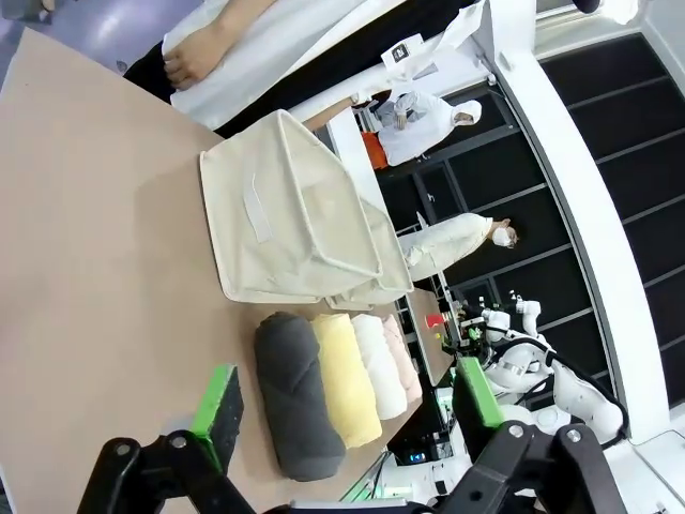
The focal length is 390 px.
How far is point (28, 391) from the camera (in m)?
0.196
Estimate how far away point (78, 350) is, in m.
0.252
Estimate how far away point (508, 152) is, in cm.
392.5
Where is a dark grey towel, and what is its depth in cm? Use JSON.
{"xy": [310, 449], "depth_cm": 41.1}
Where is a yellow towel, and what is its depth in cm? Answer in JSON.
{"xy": [348, 390], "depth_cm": 57.0}
